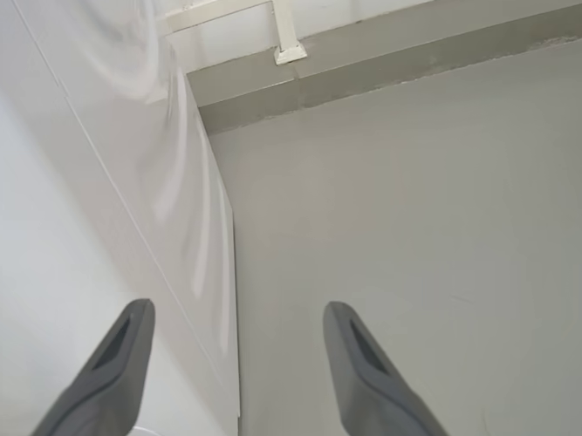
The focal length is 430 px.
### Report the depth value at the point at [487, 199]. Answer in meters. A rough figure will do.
It's about 0.63 m away.

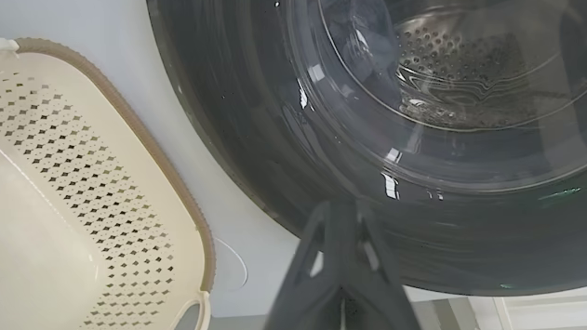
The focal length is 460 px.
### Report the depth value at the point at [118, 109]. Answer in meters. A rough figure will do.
It's about 0.44 m away.

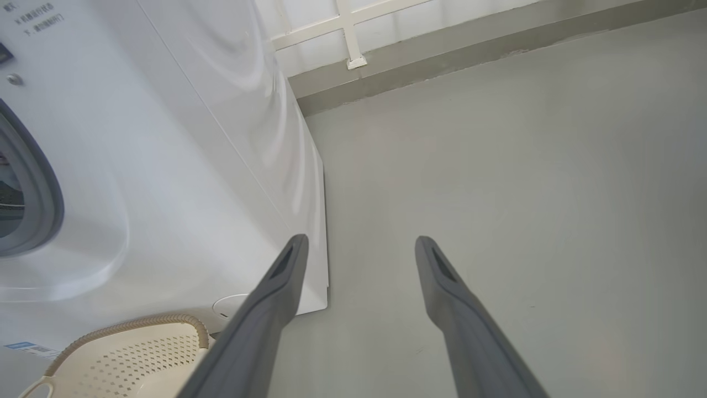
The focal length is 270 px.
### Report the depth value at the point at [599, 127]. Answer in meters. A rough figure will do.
It's about 0.55 m away.

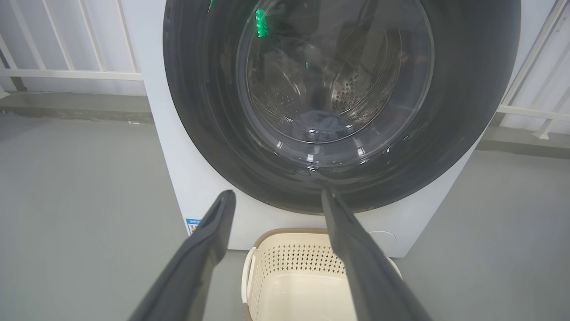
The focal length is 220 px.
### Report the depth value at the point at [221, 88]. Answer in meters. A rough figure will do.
It's about 0.33 m away.

